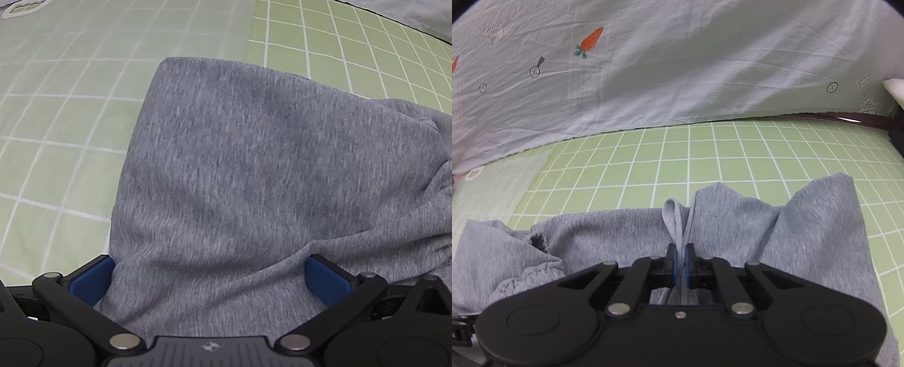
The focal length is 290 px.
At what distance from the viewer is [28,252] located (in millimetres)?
145

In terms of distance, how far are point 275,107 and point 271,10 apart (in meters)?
0.203

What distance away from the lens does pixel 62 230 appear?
0.154 meters

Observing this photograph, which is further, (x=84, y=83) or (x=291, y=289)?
(x=84, y=83)

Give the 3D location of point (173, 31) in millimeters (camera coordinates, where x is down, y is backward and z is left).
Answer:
(-146, -245, 48)

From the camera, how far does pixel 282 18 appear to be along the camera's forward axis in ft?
0.882

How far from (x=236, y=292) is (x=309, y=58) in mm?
212

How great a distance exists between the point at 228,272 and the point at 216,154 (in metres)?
0.057

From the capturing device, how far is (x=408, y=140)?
13.8 cm

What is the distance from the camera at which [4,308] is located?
0.060 m

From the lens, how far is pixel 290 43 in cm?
24.7

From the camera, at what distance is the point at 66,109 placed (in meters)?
0.197

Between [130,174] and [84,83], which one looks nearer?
[130,174]

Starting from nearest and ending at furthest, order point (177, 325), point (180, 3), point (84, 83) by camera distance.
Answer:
point (177, 325)
point (84, 83)
point (180, 3)

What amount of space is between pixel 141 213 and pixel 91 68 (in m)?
0.163

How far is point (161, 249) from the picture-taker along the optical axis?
12.4 cm

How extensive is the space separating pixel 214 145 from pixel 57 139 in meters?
0.125

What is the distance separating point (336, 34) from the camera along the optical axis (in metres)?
0.265

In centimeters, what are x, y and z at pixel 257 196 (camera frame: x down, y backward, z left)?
(0.6, -13.6, -1.5)

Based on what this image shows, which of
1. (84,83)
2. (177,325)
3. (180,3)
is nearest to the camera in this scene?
(177,325)

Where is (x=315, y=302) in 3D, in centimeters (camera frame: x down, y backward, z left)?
(5.6, -12.6, -4.4)

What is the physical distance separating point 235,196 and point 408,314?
0.091 m

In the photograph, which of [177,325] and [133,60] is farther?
[133,60]
